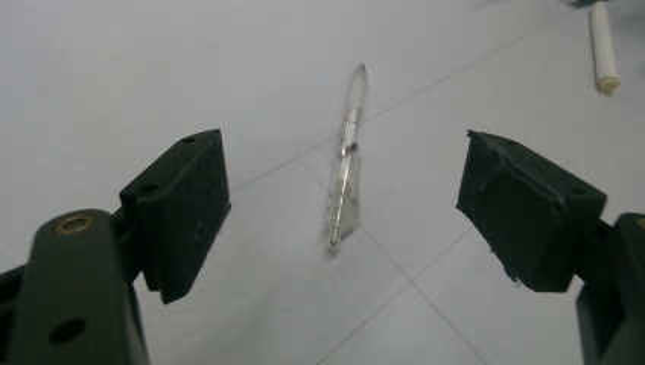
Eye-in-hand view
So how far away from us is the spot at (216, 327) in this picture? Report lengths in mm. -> The spot at (216, 327) sits about 139 mm away.
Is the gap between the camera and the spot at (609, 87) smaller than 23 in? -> Yes.
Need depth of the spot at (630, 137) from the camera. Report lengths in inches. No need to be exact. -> It's roughly 9 in from the lens.
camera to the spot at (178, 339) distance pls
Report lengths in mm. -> Its depth is about 135 mm.
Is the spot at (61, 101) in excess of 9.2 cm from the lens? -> Yes.
